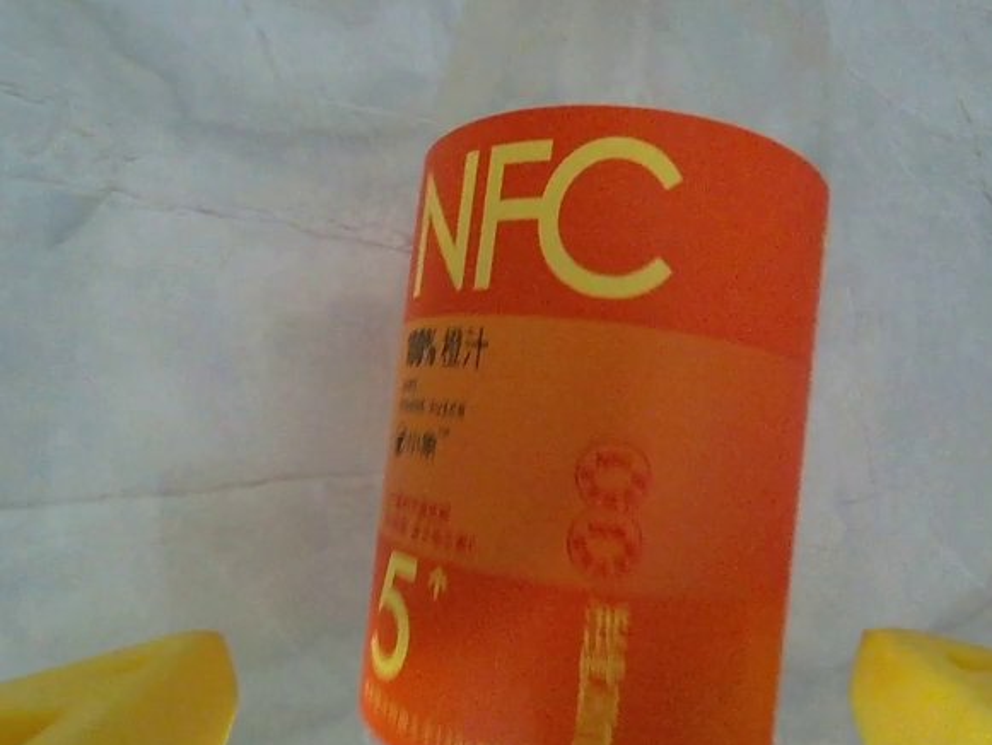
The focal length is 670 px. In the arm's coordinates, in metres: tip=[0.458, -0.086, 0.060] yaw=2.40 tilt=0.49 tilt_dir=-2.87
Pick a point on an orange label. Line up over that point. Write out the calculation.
Orange label: at (596, 462)
Where the gripper would land: (542, 666)
Gap right in the picture ≈ 0.000 m
Gap up in the picture ≈ 0.031 m
Picture right, in the arm's axes = (cos(yaw), sin(yaw)) = (cos(2.40), sin(2.40)) = (-0.737, 0.675)
Picture up, in the arm's axes = (-sin(yaw), cos(yaw)) = (-0.675, -0.737)
Move = gap right × picture right + gap up × picture up = 0.000 × (-0.737, 0.675) + 0.031 × (-0.675, -0.737) = (-0.021, -0.023) m
New position = tip + move = (0.458, -0.086) + (-0.021, -0.023) = (0.437, -0.109) m
Length of the move = √((-0.021)² + (-0.023)²) = 0.031 m
Already lined up (within 0.02 m)? 0.031 ≥ 0.02, so no
